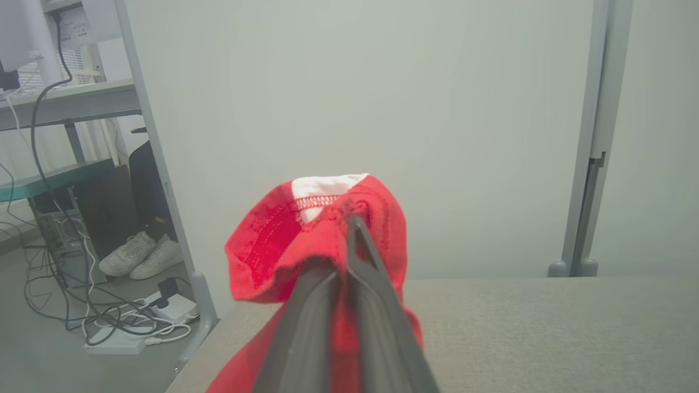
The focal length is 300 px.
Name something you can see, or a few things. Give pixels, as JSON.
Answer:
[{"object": "red cloth", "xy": [273, 245]}]

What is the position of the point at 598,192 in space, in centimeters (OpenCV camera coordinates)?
(56.6, -0.9, 66.6)

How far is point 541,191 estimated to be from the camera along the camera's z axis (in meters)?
0.674

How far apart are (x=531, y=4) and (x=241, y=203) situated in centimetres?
76.0

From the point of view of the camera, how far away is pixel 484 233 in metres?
0.716

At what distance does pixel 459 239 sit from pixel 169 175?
0.746m

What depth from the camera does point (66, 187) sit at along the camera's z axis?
1.136 meters

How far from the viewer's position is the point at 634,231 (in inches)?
26.69

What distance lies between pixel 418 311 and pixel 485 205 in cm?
39.2

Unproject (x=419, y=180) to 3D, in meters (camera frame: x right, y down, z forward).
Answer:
(0.162, -0.037, 0.695)

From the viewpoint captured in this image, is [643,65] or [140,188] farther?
[140,188]

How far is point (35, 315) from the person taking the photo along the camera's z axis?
1.108 m

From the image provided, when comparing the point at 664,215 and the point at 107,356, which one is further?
the point at 107,356

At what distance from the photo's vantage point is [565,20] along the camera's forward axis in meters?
0.570

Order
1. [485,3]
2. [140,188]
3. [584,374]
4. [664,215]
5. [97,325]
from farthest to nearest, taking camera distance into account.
1. [140,188]
2. [97,325]
3. [664,215]
4. [485,3]
5. [584,374]

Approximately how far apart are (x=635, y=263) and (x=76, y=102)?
1482 mm

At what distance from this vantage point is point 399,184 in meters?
0.701

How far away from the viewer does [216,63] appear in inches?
25.81
